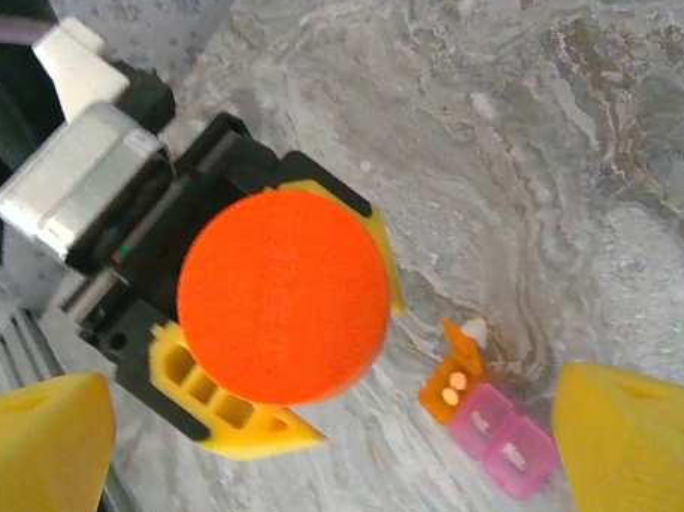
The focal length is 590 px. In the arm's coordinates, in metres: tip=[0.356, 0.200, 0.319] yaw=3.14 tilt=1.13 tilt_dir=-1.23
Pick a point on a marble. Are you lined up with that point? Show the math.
Marble: at (541, 54)
Where the gripper would land, going straight down: (671, 500)
Error right in the image ≈ 0.004 m
Error up in the image ≈ 0.306 m
Image right, in the arm's axes = (cos(yaw), sin(yaw)) = (cos(3.14), sin(3.14)) = (-1.000, 0.002)
Image up, in the arm's axes = (-sin(yaw), cos(yaw)) = (-0.002, -1.000)
Move = error right · image right + error up · image up = 0.004 · (-1.000, 0.002) + 0.306 · (-0.002, -1.000) = (-0.005, -0.306) m
Goal = tip + move = (0.356, 0.200) + (-0.005, -0.306) = (0.351, -0.106) m
Distance to move = √((-0.005)² + (-0.306)²) = 0.306 m
Lined up (within 0.02 m)? 0.306 ≥ 0.02, so no
